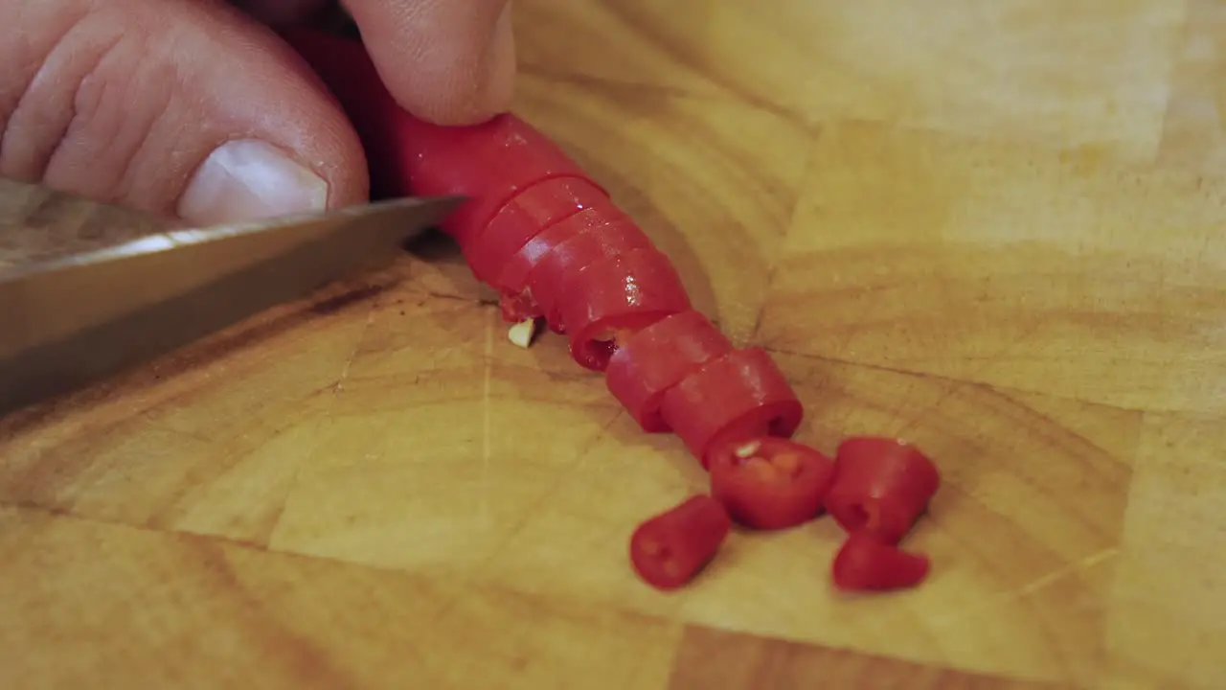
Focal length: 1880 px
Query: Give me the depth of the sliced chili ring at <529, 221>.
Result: 18.2 cm
